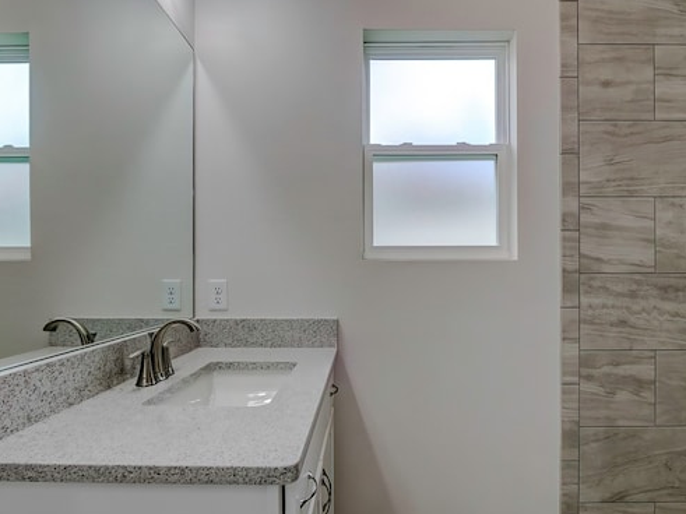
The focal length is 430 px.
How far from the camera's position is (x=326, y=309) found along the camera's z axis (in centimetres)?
175

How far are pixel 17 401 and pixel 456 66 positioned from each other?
1.87 m

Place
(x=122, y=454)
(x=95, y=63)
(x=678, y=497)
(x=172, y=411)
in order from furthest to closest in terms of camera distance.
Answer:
(x=678, y=497) > (x=95, y=63) > (x=172, y=411) > (x=122, y=454)

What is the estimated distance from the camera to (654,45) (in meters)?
1.65

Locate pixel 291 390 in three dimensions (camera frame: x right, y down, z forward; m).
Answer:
(-0.14, 0.37, 1.19)

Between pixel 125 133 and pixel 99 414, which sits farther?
pixel 125 133

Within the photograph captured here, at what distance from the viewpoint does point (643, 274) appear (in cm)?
165

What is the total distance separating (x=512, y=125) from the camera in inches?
69.1

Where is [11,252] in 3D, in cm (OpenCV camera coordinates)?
(-70, -1, 97)

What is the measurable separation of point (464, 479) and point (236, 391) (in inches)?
38.9

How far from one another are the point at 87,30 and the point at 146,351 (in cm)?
92

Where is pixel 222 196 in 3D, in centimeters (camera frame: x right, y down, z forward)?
(-48, -25, 180)

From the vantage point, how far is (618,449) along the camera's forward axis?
164 cm

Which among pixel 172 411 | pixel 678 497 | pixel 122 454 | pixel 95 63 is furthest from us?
pixel 678 497

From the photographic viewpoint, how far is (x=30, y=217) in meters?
1.03

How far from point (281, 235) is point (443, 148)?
2.55ft

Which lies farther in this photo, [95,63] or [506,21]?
[506,21]

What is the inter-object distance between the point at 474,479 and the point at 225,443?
4.15ft

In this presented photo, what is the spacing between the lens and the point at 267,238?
1780 millimetres

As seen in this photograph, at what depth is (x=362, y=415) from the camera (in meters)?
1.74

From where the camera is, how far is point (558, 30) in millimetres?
1691

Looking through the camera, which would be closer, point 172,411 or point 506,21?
point 172,411

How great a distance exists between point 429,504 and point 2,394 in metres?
1.49
